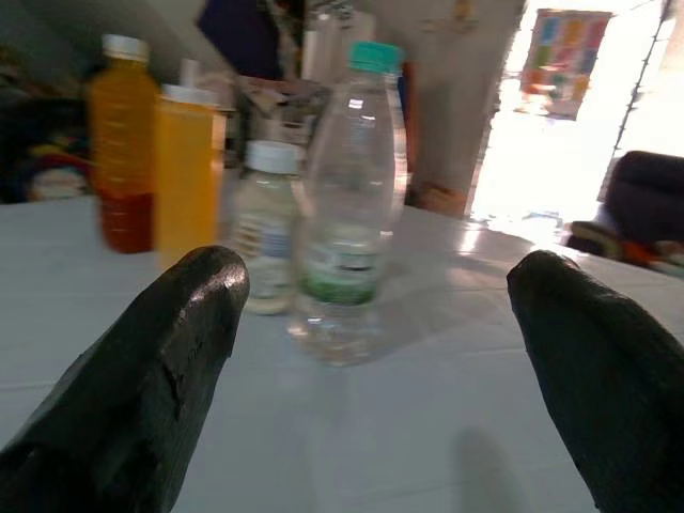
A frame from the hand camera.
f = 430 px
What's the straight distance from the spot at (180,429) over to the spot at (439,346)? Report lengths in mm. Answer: I'd say 299 millimetres.
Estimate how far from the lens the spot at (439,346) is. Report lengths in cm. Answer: 34.5 centimetres from the camera.
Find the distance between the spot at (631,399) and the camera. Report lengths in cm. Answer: The depth is 6.3 centimetres.
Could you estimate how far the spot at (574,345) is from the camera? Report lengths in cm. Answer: Roughly 7.6 centimetres from the viewpoint.
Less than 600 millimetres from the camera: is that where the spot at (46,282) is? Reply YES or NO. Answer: YES
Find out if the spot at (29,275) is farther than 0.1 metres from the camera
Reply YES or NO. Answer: YES
